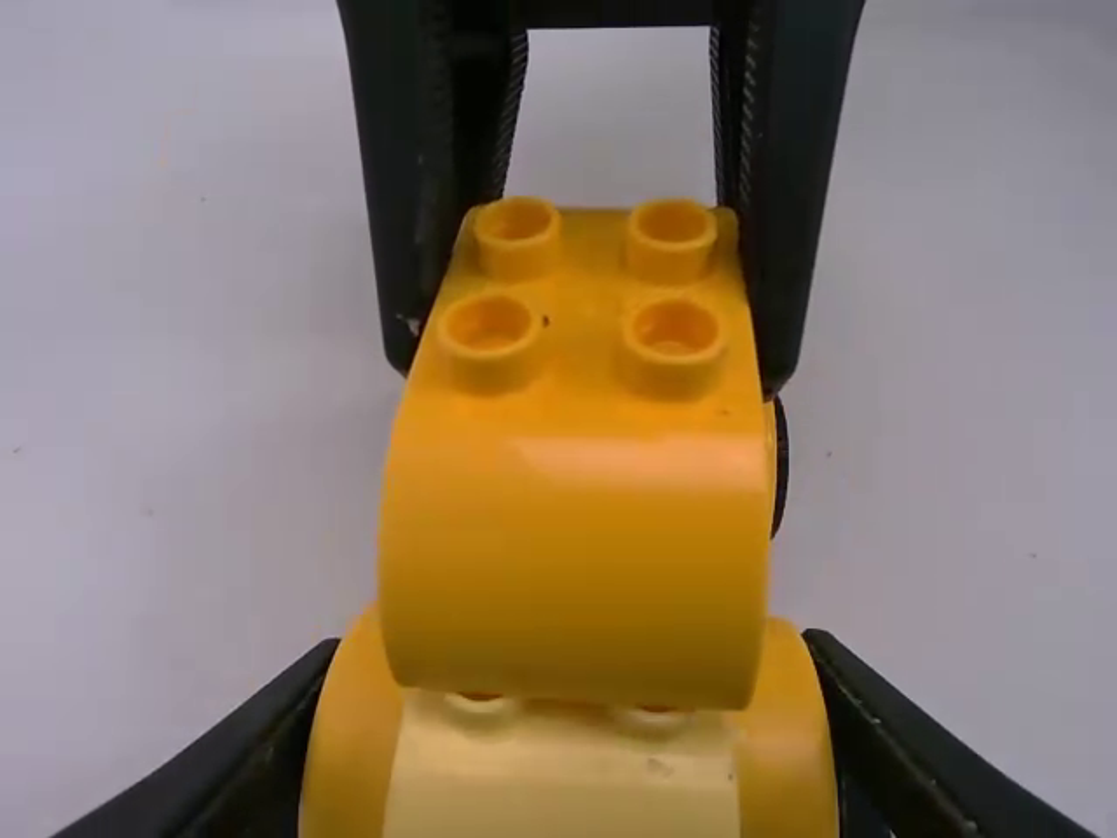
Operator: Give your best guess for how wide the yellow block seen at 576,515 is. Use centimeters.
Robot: To grasp the yellow block seen at 576,515, the gripper must open about 3.5 centimeters.
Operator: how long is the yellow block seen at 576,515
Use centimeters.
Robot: The longest side of the yellow block seen at 576,515 is approximately 5.8 centimeters.
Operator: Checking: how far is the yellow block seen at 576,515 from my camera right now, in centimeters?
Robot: The yellow block seen at 576,515 lies at roughly 6.1 centimeters from the camera.
